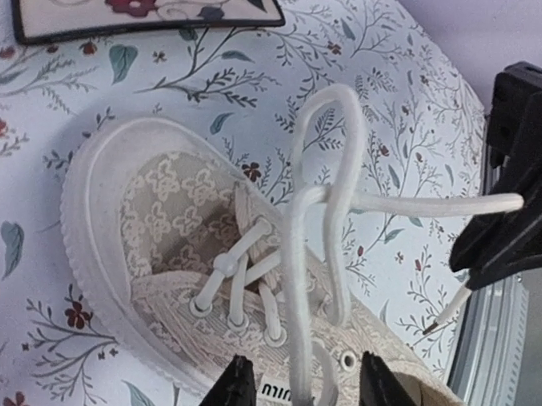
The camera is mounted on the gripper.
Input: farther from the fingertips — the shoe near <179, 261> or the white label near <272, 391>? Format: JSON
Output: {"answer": "shoe"}
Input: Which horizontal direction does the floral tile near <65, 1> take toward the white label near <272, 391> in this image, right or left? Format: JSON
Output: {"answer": "right"}
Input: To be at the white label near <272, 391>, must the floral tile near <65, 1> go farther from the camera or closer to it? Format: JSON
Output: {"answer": "closer"}
